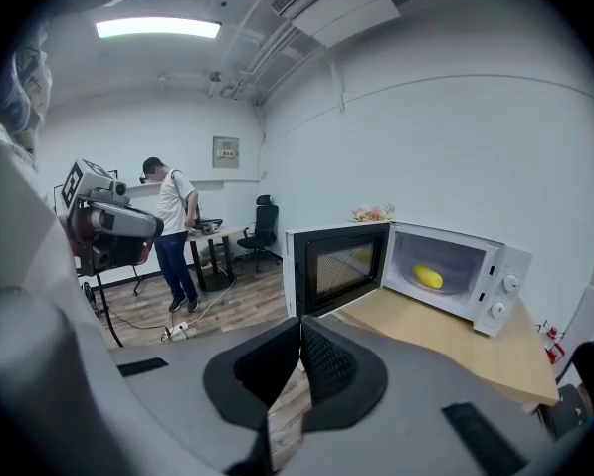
### Give the pixel coordinates of the open door.
<335, 266>

### Please tell me the depth of point <376, 141> as seen from the camera. Use cm.
About 108.4 centimetres from the camera.

